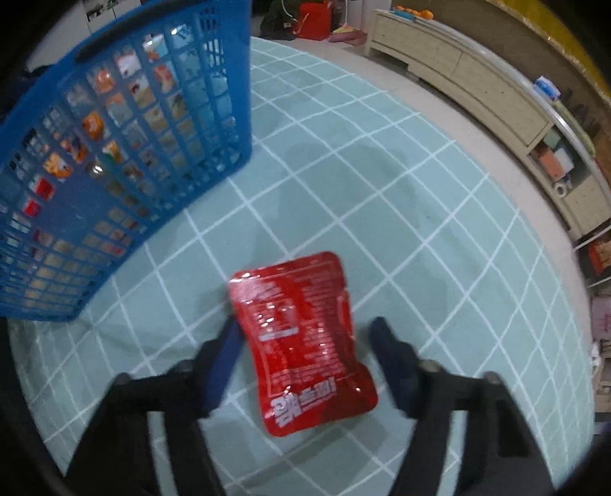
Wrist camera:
how far away is the teal checked mat at <401, 198> from the camera in this shot
[cm] Format: JSON
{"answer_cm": 16.3}
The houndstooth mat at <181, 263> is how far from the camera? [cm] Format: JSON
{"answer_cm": null}
